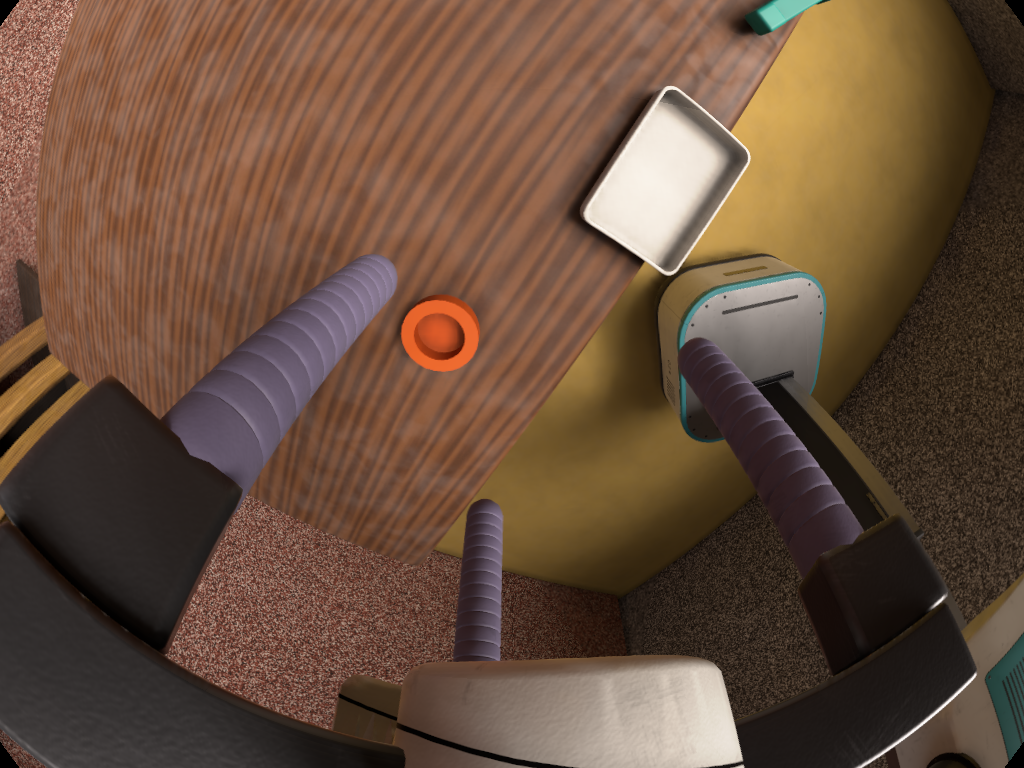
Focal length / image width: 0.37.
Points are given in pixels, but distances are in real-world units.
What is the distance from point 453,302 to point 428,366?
63 mm

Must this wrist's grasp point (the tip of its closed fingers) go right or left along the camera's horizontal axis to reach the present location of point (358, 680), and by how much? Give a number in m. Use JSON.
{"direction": "left", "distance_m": 0.028}

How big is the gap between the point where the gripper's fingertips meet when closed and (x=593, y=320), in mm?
197

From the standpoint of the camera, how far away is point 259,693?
2.588ft

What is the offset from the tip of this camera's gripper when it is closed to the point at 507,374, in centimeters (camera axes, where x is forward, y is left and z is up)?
(20.5, 0.8, 1.1)

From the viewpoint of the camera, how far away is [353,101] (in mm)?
215

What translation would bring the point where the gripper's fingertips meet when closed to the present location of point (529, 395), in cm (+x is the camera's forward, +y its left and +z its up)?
(21.7, -1.3, -0.8)

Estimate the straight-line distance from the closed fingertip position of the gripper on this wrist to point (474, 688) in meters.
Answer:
0.115

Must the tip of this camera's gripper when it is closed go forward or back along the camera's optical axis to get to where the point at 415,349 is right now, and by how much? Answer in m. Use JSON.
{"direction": "forward", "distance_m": 0.174}

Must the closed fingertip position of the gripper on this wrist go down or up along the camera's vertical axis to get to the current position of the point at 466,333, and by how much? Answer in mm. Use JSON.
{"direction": "up", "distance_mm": 44}

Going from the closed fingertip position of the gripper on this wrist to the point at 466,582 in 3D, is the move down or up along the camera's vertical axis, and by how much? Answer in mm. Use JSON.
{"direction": "down", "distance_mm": 74}

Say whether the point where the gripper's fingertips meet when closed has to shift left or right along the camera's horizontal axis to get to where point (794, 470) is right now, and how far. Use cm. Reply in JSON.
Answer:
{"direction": "right", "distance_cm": 6.0}

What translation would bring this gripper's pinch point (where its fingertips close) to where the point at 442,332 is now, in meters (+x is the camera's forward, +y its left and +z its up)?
(0.182, 0.064, 0.047)

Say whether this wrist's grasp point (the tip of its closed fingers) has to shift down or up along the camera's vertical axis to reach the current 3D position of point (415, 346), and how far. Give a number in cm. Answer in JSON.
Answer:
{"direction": "up", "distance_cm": 3.4}

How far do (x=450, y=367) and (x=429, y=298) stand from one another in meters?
0.063

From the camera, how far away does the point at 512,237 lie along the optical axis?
27.9 centimetres

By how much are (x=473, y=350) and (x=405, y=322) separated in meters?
0.062

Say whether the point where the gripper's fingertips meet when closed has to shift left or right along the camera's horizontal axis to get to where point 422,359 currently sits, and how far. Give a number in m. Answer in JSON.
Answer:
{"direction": "left", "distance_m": 0.081}

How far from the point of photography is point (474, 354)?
335mm

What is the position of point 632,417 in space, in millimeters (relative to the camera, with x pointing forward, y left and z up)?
(1298, -431, -120)
